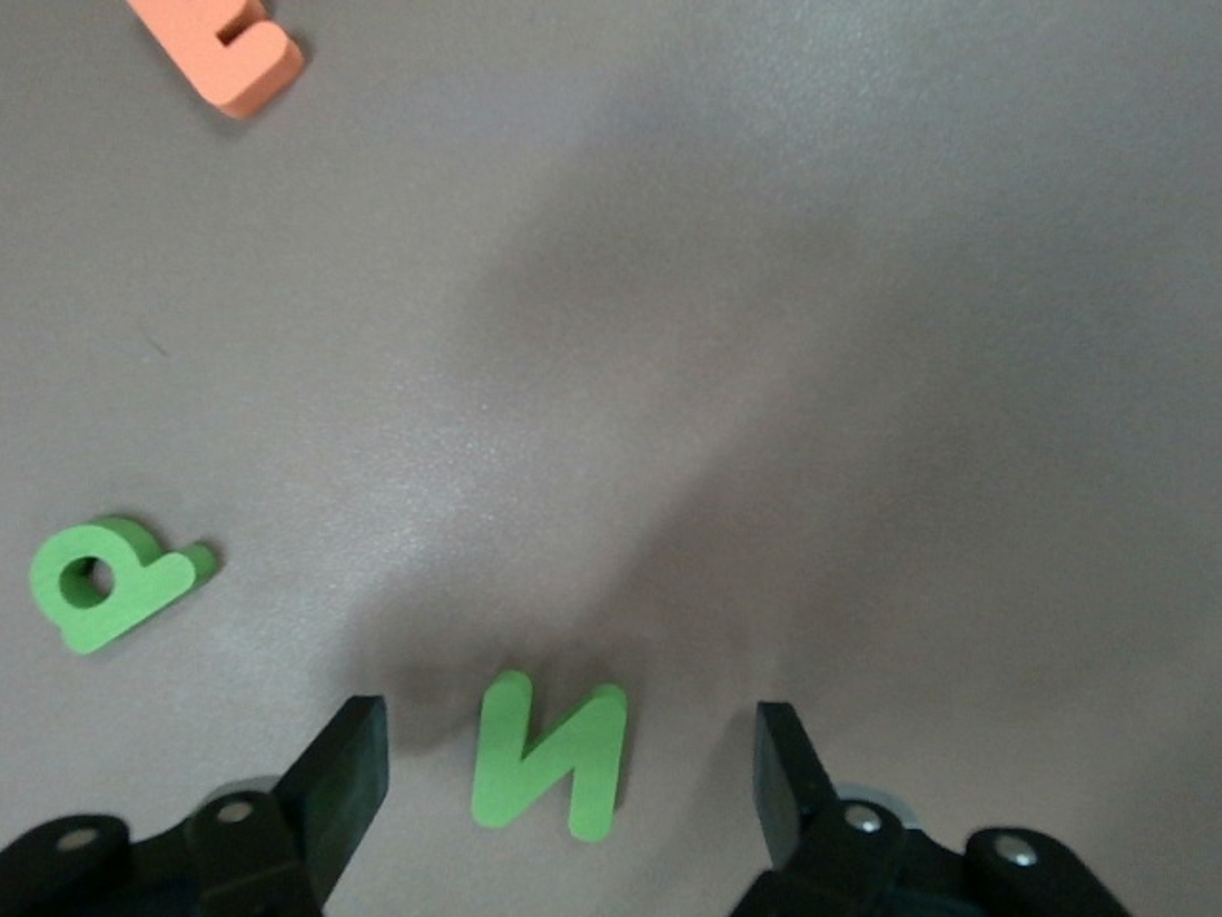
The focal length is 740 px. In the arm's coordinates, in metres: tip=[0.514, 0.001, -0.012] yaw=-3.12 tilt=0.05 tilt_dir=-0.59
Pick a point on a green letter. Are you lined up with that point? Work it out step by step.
Green letter: at (583, 744)
Where the gripper would land: (570, 746)
Offset right in the picture ≈ 0.004 m
Offset up in the picture ≈ 0.006 m
Picture right, in the arm's axes = (cos(yaw), sin(yaw)) = (cos(-3.12), sin(-3.12)) = (-1.000, -0.022)
Picture up, in the arm's axes = (-sin(yaw), cos(yaw)) = (0.022, -1.000)
Move = offset right × picture right + offset up × picture up = 0.004 × (-1.000, -0.022) + 0.006 × (0.022, -1.000) = (-0.004, -0.006) m
Target = tip + move = (0.514, 0.001) + (-0.004, -0.006) = (0.510, -0.005) m
Distance to move = √((-0.004)² + (-0.006)²) = 0.007 m
Lined up (within 0.02 m)? 0.007 < 0.02, so yes
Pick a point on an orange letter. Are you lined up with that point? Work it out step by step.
Orange letter: at (235, 56)
Where the gripper would land: (570, 746)
Offset right in the picture ≈ -0.060 m
Offset up in the picture ≈ 0.143 m
Picture right, in the arm's axes = (cos(yaw), sin(yaw)) = (cos(-3.12), sin(-3.12)) = (-1.000, -0.022)
Picture up, in the arm's axes = (-sin(yaw), cos(yaw)) = (0.022, -1.000)
Move = offset right × picture right + offset up × picture up = -0.060 × (-1.000, -0.022) + 0.143 × (0.022, -1.000) = (0.063, -0.142) m
Target = tip + move = (0.514, 0.001) + (0.063, -0.142) = (0.577, -0.141) m
Distance to move = √(0.063² + (-0.142)²) = 0.155 m
Lined up (within 0.02 m)? 0.155 ≥ 0.02, so no
